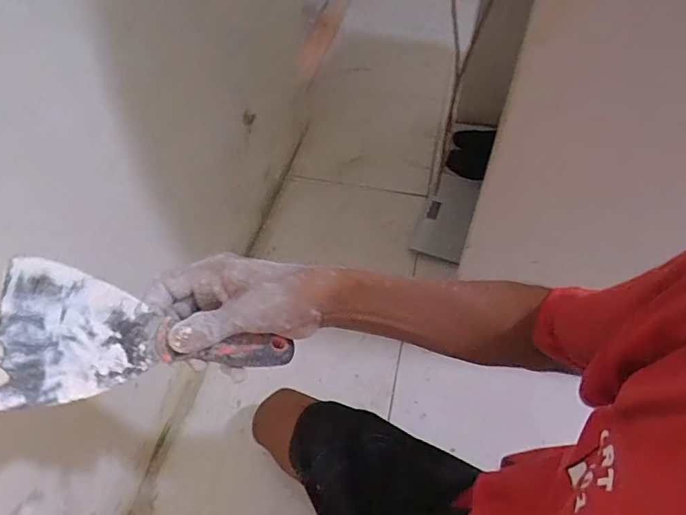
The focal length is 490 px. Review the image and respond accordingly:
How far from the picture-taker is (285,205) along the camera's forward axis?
1.182 metres

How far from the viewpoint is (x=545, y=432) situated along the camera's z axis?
33.18 inches

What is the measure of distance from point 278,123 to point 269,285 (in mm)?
1235

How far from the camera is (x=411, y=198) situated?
1188 mm

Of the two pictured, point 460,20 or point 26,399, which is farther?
point 460,20

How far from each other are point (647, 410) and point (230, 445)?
2.419ft

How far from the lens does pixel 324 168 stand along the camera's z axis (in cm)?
121.8

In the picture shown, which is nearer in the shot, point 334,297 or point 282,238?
point 334,297

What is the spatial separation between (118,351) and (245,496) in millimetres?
580

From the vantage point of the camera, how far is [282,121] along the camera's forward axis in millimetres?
1494

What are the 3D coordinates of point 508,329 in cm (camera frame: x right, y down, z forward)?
(14.4, 6.3, 42.6)

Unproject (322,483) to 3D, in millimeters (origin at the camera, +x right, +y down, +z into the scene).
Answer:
(-27, 302, 659)

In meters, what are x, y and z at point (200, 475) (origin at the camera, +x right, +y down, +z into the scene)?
(-0.239, 0.365, 0.826)

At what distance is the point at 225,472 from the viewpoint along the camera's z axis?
82.8 cm

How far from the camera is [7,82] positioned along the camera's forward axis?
16.89 inches

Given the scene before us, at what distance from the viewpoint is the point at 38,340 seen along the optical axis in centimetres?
30.0

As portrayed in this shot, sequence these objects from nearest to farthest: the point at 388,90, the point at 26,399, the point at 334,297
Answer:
the point at 26,399, the point at 334,297, the point at 388,90

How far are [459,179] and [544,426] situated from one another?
61.0 cm

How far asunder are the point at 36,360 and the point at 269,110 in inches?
54.14

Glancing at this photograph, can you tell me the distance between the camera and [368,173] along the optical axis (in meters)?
1.236

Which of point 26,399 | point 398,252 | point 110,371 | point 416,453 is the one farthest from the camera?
point 398,252

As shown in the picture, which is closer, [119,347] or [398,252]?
[119,347]

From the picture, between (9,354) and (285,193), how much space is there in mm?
932
